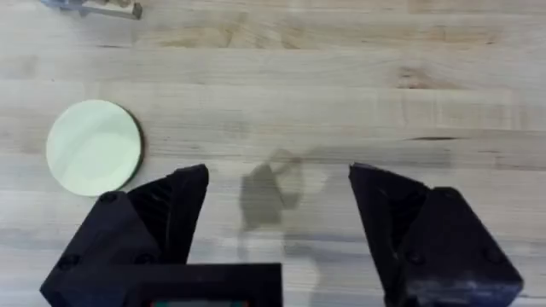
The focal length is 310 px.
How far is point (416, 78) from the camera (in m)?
0.37
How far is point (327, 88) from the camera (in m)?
0.37
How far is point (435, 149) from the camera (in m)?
0.36
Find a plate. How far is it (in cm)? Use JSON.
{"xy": [94, 147], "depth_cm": 37.8}
